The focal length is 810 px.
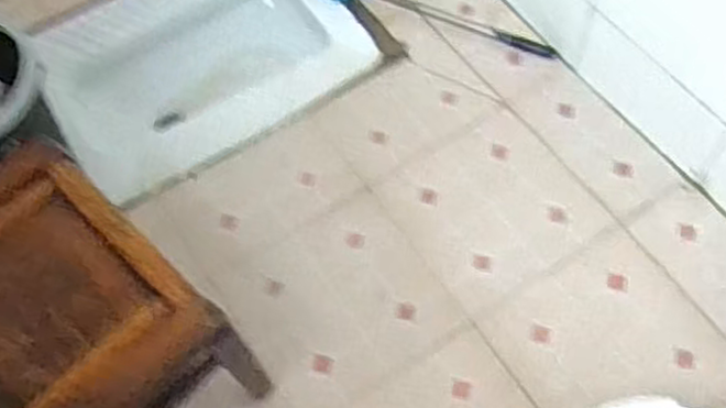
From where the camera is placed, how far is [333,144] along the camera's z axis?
143.0cm

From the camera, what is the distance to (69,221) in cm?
100.7

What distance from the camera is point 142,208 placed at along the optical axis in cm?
139.8

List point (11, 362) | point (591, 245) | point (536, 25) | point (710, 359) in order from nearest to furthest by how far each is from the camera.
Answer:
point (11, 362), point (710, 359), point (591, 245), point (536, 25)

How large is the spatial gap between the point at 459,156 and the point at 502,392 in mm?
418

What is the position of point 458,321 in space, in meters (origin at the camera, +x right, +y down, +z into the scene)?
(0.149, 0.184, 1.257)

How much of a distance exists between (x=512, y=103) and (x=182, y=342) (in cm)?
80.9

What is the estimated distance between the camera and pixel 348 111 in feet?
4.843

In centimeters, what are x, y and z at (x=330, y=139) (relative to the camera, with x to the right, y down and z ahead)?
(-5.7, -11.6, 143.9)

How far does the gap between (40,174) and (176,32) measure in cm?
68.8

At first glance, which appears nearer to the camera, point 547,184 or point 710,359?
point 710,359

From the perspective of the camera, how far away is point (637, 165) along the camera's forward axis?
4.454 ft

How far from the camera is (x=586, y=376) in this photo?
3.885ft

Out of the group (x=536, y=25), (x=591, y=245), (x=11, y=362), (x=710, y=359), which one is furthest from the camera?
(x=536, y=25)

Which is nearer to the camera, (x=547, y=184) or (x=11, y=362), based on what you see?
(x=11, y=362)

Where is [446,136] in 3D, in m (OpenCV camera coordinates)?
(0.147, -0.119, 1.424)

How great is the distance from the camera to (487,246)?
130.7 centimetres

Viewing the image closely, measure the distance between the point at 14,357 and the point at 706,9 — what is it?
1051mm

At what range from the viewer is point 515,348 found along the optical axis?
1.228 metres

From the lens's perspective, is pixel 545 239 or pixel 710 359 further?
pixel 545 239

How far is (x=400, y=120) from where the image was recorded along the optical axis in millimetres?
1451

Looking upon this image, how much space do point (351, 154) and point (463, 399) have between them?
47.1cm

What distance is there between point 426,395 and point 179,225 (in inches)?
19.78
